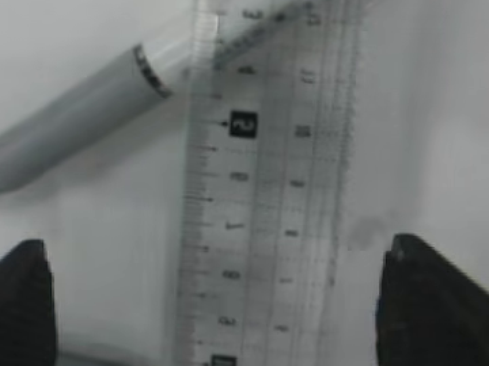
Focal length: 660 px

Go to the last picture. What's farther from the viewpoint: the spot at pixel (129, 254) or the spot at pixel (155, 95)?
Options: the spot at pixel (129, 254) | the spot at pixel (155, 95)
the spot at pixel (129, 254)
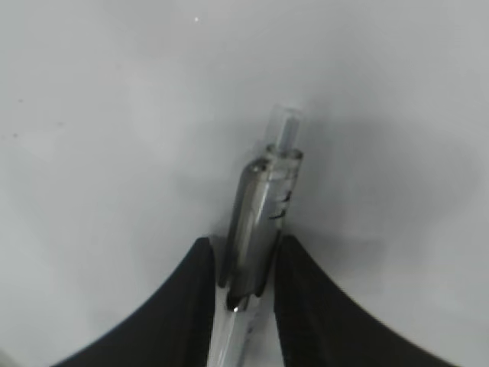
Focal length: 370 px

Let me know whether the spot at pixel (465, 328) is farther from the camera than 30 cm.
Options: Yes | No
No
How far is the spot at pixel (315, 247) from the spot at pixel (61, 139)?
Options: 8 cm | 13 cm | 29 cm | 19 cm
8 cm
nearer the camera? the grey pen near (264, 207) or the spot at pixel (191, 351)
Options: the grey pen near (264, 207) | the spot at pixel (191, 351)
the spot at pixel (191, 351)
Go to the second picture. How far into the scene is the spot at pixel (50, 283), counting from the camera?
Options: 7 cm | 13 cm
13 cm
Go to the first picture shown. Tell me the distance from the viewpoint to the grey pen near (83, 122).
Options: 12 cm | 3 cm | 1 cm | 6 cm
12 cm
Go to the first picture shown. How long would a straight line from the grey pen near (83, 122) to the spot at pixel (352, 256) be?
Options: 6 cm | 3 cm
6 cm
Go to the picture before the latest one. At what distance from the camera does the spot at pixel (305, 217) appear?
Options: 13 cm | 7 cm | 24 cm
13 cm
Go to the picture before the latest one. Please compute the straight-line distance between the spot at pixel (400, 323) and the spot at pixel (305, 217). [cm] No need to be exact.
3 cm.
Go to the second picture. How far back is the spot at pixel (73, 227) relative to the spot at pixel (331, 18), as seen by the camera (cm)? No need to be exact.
2 cm.
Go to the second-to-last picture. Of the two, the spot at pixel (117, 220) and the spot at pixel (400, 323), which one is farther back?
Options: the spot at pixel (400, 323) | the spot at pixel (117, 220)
the spot at pixel (117, 220)
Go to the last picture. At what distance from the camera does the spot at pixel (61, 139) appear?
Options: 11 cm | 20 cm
11 cm
